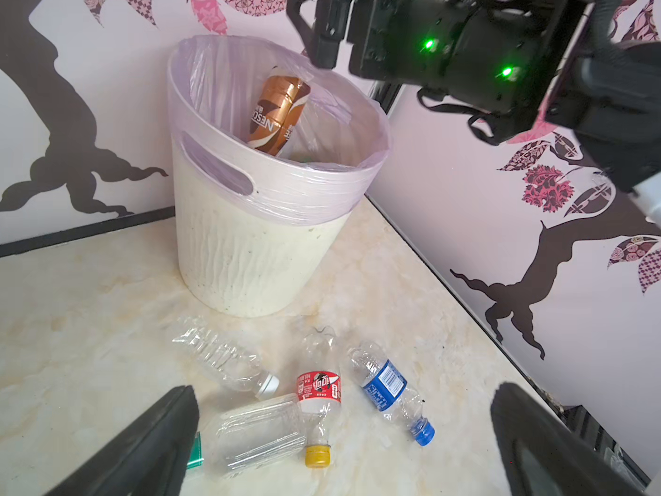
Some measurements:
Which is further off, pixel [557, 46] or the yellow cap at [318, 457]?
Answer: the yellow cap at [318, 457]
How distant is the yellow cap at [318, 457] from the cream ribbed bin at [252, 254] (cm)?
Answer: 23.8 cm
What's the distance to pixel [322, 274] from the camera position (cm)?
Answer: 61.0 cm
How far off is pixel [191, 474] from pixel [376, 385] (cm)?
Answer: 24.6 cm
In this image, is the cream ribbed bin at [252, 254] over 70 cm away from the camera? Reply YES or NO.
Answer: NO
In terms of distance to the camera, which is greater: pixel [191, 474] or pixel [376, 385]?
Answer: pixel [376, 385]
